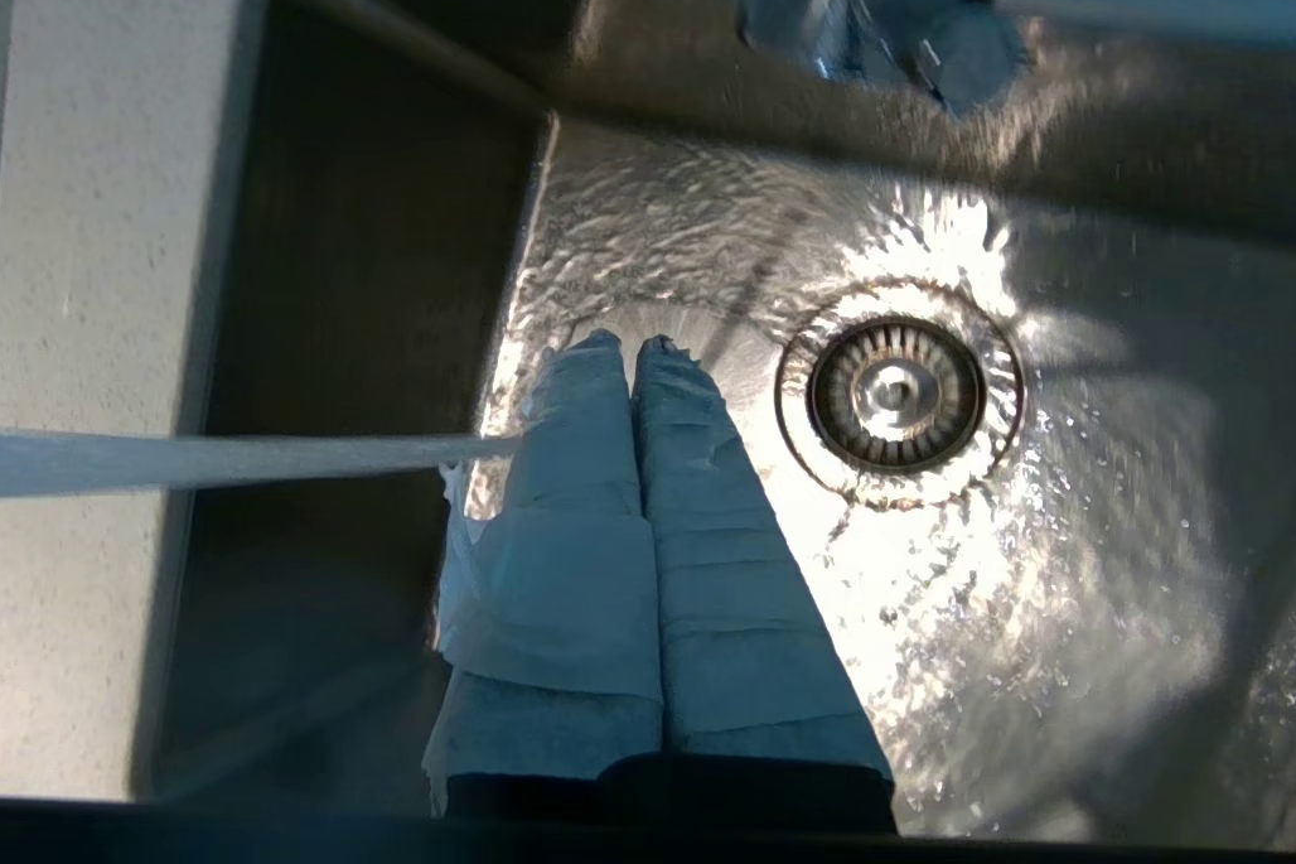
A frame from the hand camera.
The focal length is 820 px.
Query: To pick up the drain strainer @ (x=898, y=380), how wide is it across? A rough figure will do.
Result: 114 mm
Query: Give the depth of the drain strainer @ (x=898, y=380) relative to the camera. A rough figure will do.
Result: 414 mm
